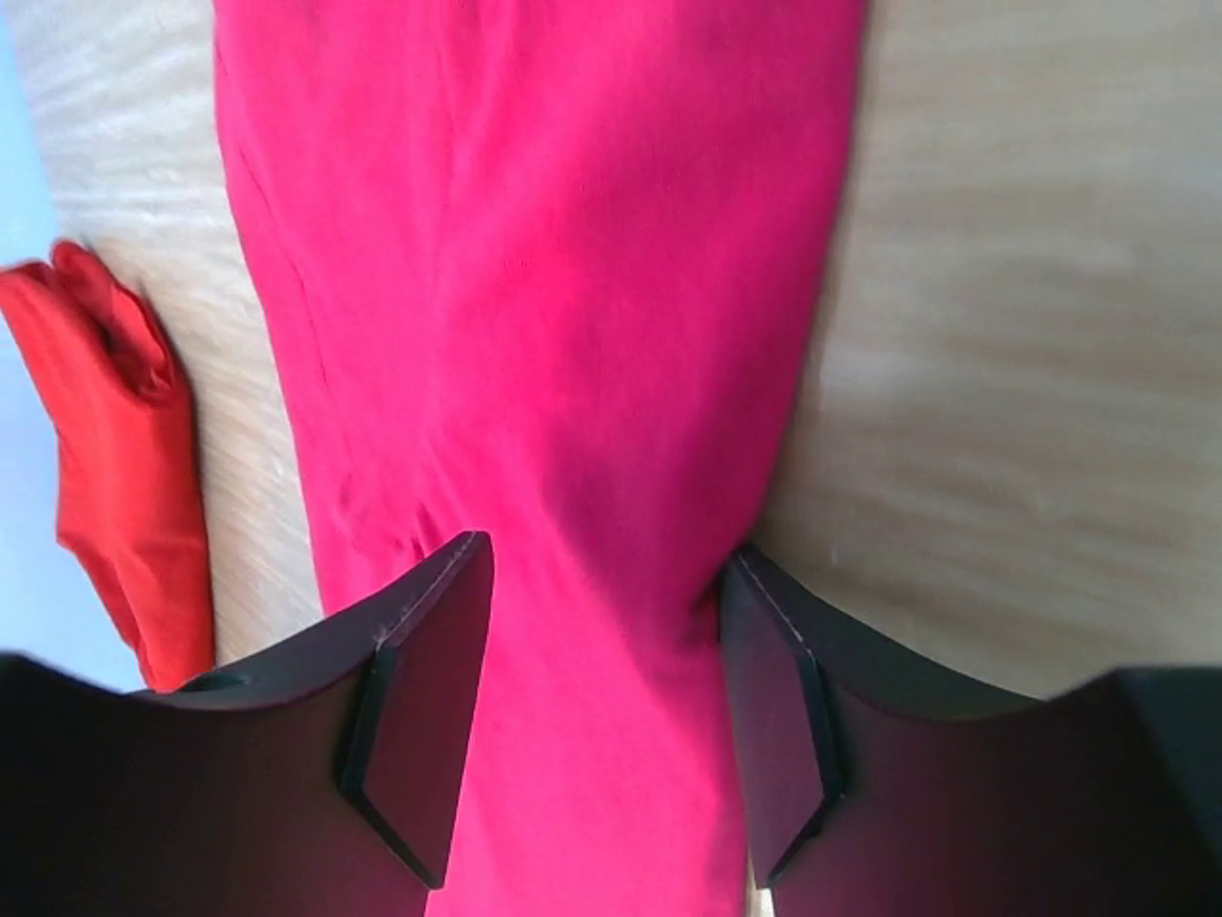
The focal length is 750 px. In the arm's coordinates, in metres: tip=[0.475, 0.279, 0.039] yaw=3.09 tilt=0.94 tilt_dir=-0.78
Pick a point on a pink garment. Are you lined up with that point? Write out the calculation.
Pink garment: at (537, 224)
Spot straight below the gripper: (615, 541)
Gap right in the picture ≈ -0.018 m
Gap up in the picture ≈ 0.061 m
Picture right, in the arm's axes = (cos(yaw), sin(yaw)) = (cos(3.09), sin(3.09)) = (-0.999, 0.052)
Picture up, in the arm's axes = (-sin(yaw), cos(yaw)) = (-0.052, -0.999)
Move = gap right × picture right + gap up × picture up = -0.018 × (-0.999, 0.052) + 0.061 × (-0.052, -0.999) = (0.015, -0.062) m
Goal = tip + move = (0.475, 0.279) + (0.015, -0.062) = (0.490, 0.217) m
Distance to move = √(0.015² + (-0.062)²) = 0.064 m
Lined up (within 0.02 m)? 0.064 ≥ 0.02, so no
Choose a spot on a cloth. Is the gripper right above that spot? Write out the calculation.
Cloth: at (104, 367)
Spot straight below the gripper: (615, 541)
Gap right in the picture ≈ -0.356 m
Gap up in the picture ≈ -0.012 m, after correcting for the viewing angle (in raw pixels, the point is above the landing spot)
Picture right, in the arm's axes = (cos(yaw), sin(yaw)) = (cos(3.09), sin(3.09)) = (-0.999, 0.052)
Picture up, in the arm's axes = (-sin(yaw), cos(yaw)) = (-0.052, -0.999)
Move = gap right × picture right + gap up × picture up = -0.356 × (-0.999, 0.052) + (-0.012) × (-0.052, -0.999) = (0.356, -0.007) m
Goal = tip + move = (0.475, 0.279) + (0.356, -0.007) = (0.831, 0.272) m
Distance to move = √(0.356² + (-0.007)²) = 0.356 m
Lined up (within 0.02 m)? 0.356 ≥ 0.02, so no
